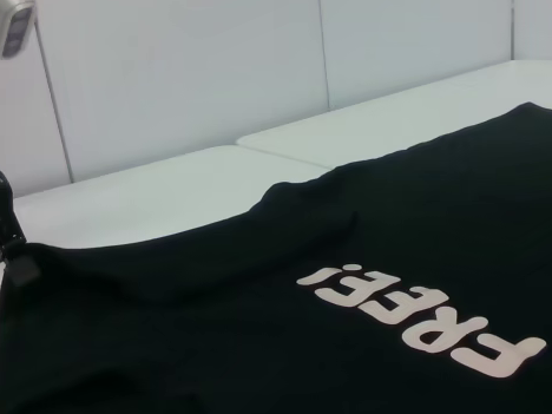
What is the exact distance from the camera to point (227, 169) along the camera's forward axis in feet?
2.67

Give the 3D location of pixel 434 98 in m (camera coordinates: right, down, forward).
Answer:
(0.232, -0.159, 1.038)

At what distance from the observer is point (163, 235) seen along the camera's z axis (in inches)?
24.87

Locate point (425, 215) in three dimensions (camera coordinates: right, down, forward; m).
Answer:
(0.124, 0.007, 0.590)

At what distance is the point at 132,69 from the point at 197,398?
0.56 m

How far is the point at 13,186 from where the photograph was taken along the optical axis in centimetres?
80.5

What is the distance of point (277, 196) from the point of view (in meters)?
0.66

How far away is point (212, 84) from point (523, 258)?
54.0 centimetres

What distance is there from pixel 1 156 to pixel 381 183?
417 millimetres

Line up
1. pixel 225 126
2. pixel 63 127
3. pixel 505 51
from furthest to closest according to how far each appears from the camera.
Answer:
pixel 505 51 > pixel 225 126 > pixel 63 127

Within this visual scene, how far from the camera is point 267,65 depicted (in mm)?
969

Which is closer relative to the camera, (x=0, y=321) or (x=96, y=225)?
(x=0, y=321)

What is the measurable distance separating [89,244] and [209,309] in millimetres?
201

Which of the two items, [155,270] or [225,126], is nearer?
[155,270]

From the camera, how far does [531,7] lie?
1.17 meters

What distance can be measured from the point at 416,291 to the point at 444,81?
0.75 meters

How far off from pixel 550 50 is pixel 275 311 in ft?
2.96

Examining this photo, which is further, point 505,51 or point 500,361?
point 505,51

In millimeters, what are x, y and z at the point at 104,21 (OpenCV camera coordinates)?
(-196, -212, 824)

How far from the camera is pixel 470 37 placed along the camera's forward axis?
3.831ft

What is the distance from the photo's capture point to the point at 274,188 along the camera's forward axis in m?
0.68

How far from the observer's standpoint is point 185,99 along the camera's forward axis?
907mm

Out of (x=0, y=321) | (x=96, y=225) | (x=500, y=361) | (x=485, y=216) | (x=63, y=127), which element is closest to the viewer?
(x=500, y=361)
